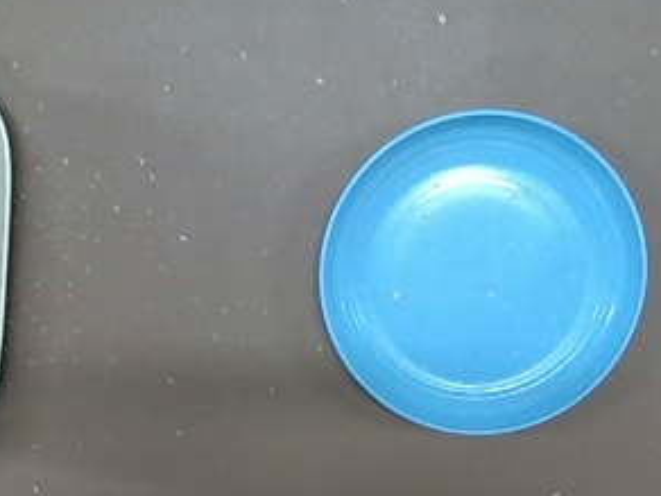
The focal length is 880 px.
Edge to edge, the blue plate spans 19.8 cm.
